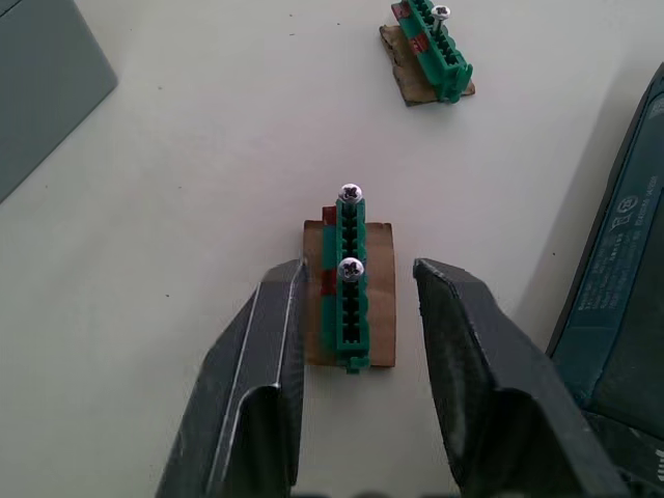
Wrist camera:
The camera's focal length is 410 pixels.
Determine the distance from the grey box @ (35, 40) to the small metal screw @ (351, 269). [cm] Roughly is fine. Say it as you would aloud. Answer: Eleven centimetres
